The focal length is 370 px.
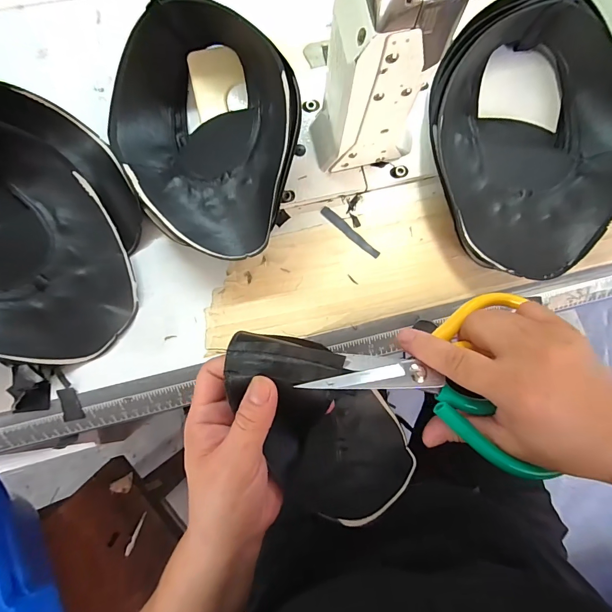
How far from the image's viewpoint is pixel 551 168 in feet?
1.09

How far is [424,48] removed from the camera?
8.73 inches

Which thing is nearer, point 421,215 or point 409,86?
point 409,86

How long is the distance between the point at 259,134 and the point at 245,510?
0.966 ft

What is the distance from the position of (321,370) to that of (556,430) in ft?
0.44

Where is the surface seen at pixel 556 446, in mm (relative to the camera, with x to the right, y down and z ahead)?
(137, 77, 195)

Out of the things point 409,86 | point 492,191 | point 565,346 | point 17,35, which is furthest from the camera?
point 17,35

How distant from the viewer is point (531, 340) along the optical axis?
0.21 meters

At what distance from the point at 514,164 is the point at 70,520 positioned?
31.12 inches

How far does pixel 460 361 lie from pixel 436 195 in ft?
0.67

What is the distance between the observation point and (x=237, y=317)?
0.34 meters

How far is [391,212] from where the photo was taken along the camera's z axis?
35.8 cm

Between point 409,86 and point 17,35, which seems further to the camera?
point 17,35

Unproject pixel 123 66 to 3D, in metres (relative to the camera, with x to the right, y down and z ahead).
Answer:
(-0.170, -0.223, 0.351)

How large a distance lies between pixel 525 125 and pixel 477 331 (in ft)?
0.86

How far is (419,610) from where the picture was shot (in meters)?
0.19

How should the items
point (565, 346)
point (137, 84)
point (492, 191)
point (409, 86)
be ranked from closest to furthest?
1. point (565, 346)
2. point (409, 86)
3. point (492, 191)
4. point (137, 84)

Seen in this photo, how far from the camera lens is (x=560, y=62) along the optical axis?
35.2cm

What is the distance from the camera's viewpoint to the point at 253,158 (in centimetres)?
32.9

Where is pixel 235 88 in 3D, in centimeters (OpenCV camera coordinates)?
(-7.0, -21.7, 37.1)

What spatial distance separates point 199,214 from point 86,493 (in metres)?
0.54

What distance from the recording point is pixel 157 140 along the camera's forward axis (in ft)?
1.23

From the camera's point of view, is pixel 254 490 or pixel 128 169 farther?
pixel 128 169
